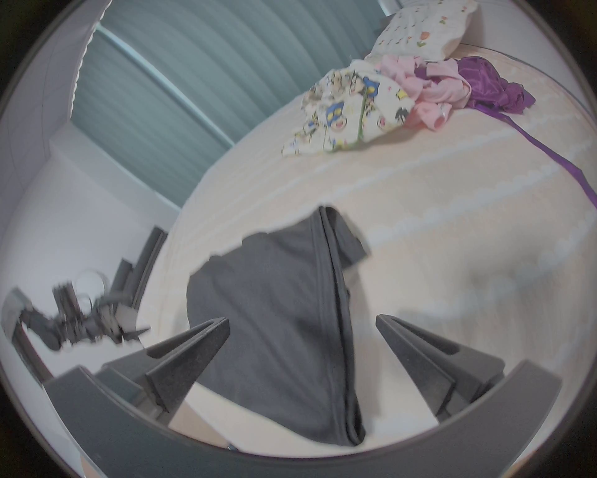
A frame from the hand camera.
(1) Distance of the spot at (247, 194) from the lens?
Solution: 38.7cm
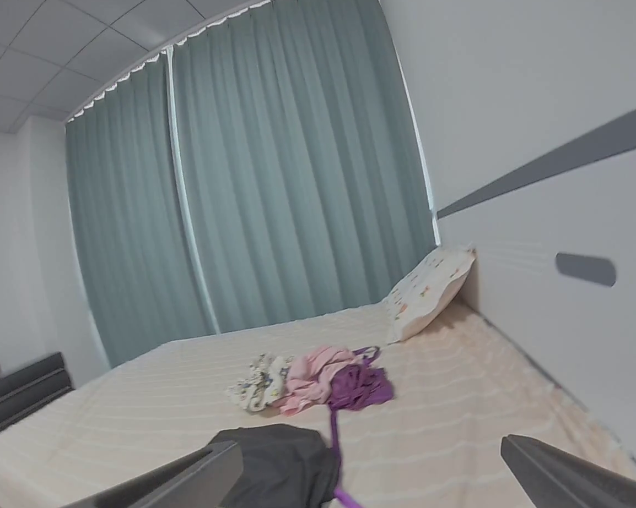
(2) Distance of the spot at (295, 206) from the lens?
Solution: 204.1cm
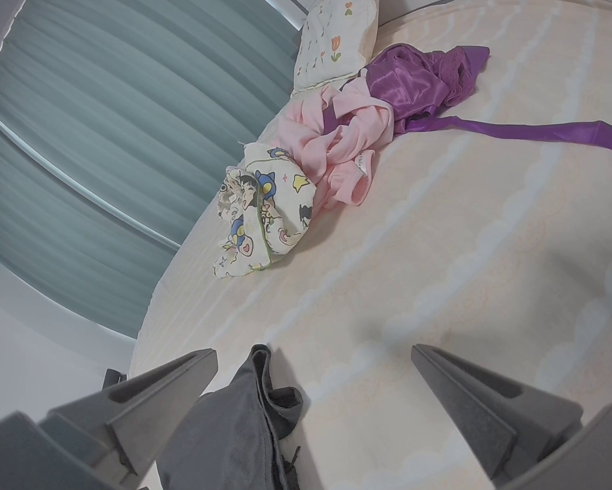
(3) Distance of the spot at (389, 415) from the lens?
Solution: 10.2cm
